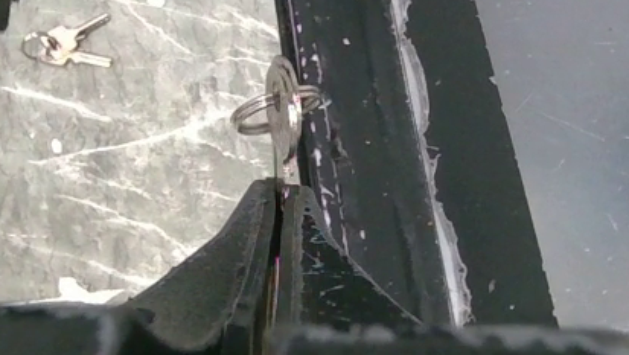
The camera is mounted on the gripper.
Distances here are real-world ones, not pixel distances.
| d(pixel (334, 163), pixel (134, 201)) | 11.3 centimeters |
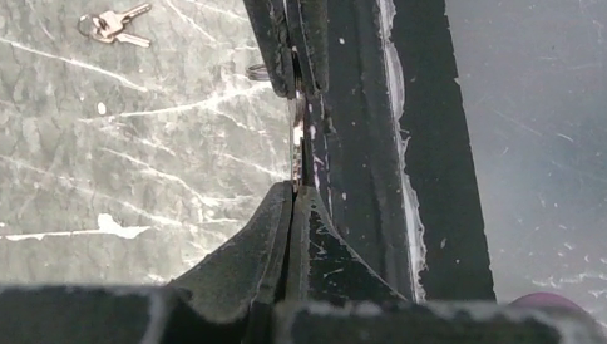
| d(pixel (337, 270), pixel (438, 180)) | 31.0 centimeters |
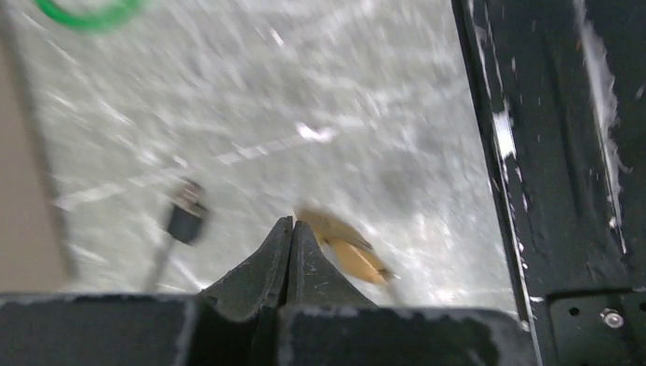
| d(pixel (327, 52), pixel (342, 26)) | 2.2 centimeters |
